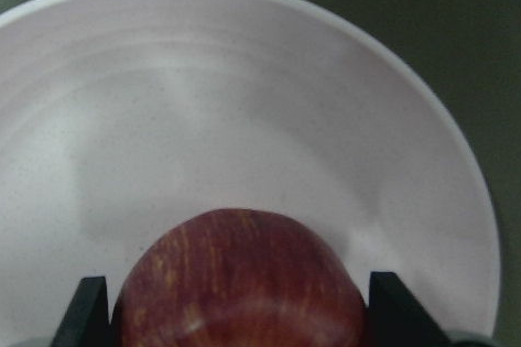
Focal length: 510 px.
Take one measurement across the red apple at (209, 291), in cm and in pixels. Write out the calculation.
Actual span ≈ 6.4 cm
Endpoints: (121, 291), (358, 291)
Apparent span = 358 - 121 = 237 px
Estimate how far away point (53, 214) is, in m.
0.17
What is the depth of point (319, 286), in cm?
12.9
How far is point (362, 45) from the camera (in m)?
0.14
